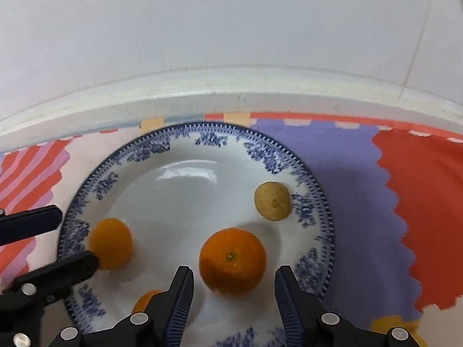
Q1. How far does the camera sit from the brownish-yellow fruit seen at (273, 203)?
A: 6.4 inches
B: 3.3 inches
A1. A: 6.4 inches

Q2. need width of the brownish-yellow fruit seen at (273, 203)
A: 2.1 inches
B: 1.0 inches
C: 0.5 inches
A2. B: 1.0 inches

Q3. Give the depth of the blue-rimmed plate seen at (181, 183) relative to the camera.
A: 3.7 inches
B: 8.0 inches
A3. B: 8.0 inches

